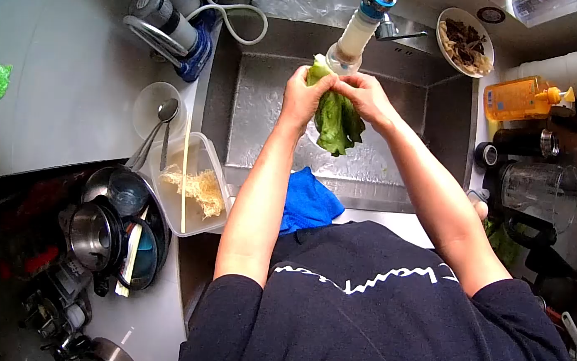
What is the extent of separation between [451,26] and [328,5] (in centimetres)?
30.9

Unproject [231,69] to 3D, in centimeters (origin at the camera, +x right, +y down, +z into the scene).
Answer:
(-16.1, -30.0, 64.5)

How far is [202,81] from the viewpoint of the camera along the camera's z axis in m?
0.463

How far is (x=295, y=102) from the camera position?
1.201 feet

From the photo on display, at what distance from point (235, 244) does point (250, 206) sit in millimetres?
55

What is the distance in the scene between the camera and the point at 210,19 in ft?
1.404

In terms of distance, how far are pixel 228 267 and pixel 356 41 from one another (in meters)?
0.299

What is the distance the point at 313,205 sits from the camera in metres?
0.482

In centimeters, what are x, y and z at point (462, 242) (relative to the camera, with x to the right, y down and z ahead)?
(22.0, 8.2, 26.5)

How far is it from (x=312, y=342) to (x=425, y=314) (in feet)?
0.329

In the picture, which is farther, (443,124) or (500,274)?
(443,124)

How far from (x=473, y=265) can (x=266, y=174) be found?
29.1 cm

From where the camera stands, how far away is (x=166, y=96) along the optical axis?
1.491 feet

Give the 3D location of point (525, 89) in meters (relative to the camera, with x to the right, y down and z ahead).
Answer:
(0.495, -0.196, 0.339)

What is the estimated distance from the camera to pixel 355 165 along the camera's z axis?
0.708m

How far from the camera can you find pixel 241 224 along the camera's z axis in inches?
12.78

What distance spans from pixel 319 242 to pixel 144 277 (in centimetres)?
35.7

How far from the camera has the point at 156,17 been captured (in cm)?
26.7

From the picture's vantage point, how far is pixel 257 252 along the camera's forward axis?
0.320 metres
